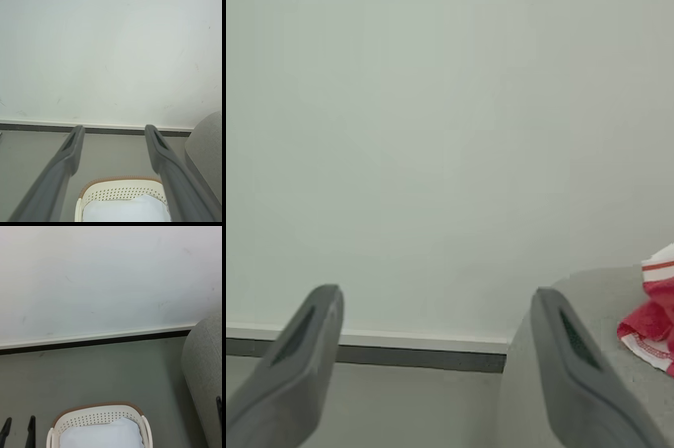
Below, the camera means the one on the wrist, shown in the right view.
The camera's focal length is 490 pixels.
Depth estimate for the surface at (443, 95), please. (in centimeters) I'd estimate 65.4 centimeters.
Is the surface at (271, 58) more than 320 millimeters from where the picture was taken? yes
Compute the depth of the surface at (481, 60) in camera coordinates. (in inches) It's 25.1 inches away.
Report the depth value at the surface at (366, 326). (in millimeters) The surface at (366, 326) sits about 795 millimeters away.
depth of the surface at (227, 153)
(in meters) Its depth is about 0.693 meters.
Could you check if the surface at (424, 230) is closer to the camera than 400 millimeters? no
